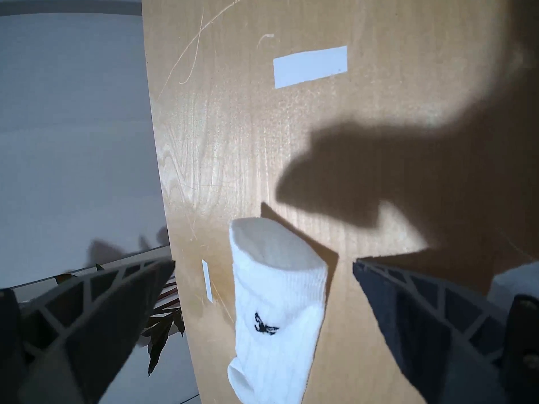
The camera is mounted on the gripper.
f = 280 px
[request] Depth reading at the small white paper strip? Report lengths in inches. Use a full sentence.
[reply] From where the picture was taken, the small white paper strip is about 4.7 in away.
[request] How wide is the small white paper strip, so I know how far to open the claw? Report lengths in inches. Use a full sentence.
[reply] The small white paper strip measures 0.5 in across.
